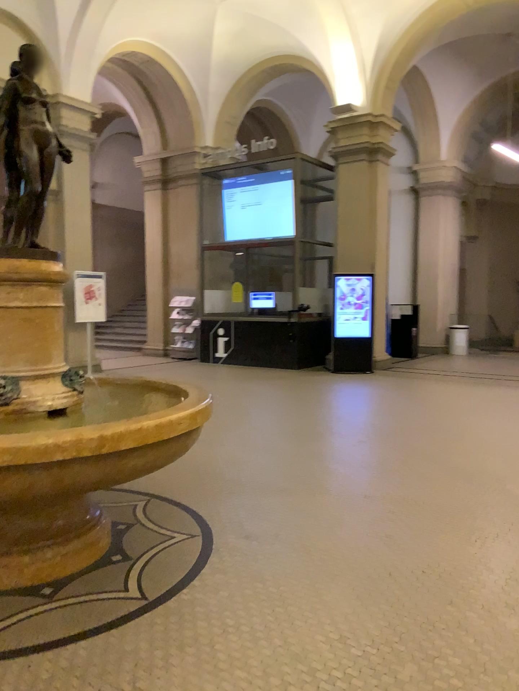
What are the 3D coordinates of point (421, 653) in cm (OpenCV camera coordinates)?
(60, 116, 210)

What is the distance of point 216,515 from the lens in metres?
3.43

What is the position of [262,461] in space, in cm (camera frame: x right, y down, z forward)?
(3, 97, 450)

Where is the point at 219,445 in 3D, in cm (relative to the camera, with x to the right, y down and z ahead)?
(-34, 93, 494)

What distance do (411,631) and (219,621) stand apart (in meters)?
0.75

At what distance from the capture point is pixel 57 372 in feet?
9.53

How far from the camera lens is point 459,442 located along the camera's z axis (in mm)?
4961

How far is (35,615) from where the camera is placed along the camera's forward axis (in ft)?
7.70

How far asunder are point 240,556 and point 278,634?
690 mm

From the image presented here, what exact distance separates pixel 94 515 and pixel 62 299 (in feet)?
3.70

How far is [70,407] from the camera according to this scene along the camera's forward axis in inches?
108

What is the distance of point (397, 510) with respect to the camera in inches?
137

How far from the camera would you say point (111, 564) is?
279 cm

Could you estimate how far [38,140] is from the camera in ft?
9.30

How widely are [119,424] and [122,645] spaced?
0.82 meters

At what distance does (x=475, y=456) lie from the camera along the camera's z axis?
4570 millimetres

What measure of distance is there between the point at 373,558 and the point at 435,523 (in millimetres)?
616

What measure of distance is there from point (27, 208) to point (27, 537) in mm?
1605
